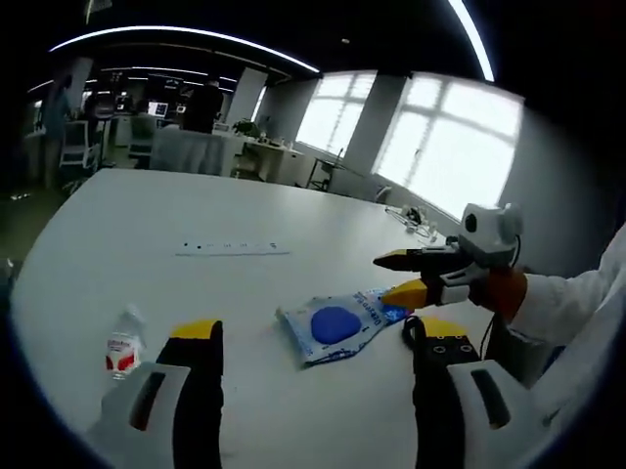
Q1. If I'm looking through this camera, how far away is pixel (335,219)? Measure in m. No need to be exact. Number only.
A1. 0.9

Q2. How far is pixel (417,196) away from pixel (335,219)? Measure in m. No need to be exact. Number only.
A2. 1.8

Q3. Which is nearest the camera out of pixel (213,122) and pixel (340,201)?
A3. pixel (340,201)

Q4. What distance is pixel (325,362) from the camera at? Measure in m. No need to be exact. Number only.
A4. 0.3

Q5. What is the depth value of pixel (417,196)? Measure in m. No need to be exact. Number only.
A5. 2.3

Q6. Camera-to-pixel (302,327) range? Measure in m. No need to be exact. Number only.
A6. 0.3

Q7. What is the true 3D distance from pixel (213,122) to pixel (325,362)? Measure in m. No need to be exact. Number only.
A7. 2.7

